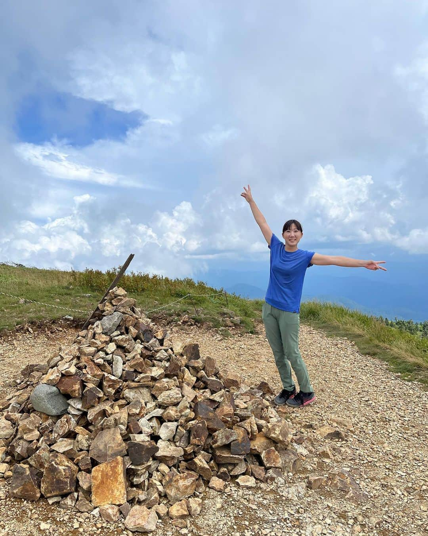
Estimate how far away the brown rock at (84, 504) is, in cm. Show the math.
Endpoints: (79, 493), (93, 509)
Physical span ≈ 23.5 cm
Span in pixels = √((93 - 79)² + (509 - 493)²) = 21 px
Focal length ≈ 380 px
Distance from the camera = focal length × physical span / span in pixels = 380 × 23.5 / 21 = 425.2 cm
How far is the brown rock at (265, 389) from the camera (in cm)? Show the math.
Endpoints: (260, 382), (273, 394)
Physical span ≈ 34.6 cm
Span in pixels = √((273 - 260)² + (394 - 382)²) = 18 px
Distance from the camera = focal length × physical span / span in pixels = 380 × 34.6 / 18 = 730.4 cm
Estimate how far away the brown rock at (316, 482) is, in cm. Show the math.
Endpoints: (307, 482), (326, 482)
Physical span ≈ 24.0 cm
Span in pixels = 326 - 307 = 19 px
Distance from the camera = focal length × physical span / span in pixels = 380 × 24.0 / 19 = 480.0 cm
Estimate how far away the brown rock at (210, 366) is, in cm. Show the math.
Endpoints: (207, 356), (212, 376)
Physical span ≈ 33.1 cm
Span in pixels = √((212 - 207)² + (376 - 356)²) = 21 px
Distance from the camera = focal length × physical span / span in pixels = 380 × 33.1 / 21 = 599.0 cm
